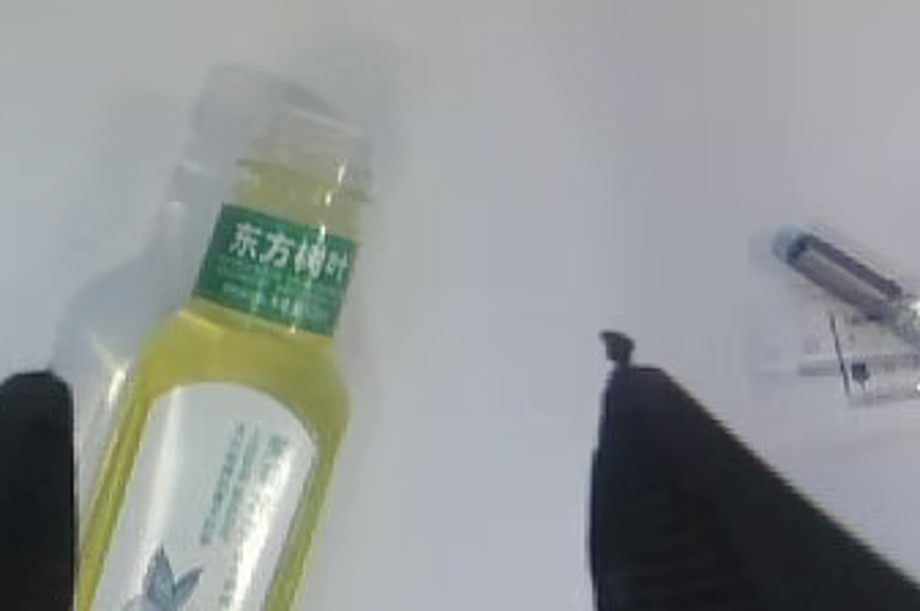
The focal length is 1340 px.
Q1. How far is it, along the gripper's heading, from the fingertips to the bottle @ <230, 424>?
(a) 19 cm (b) 10 cm
A1. (a)

Q2. On which side, left or right, of the fingers is the bottle @ <230, 424>?
(a) left (b) right
A2. (a)

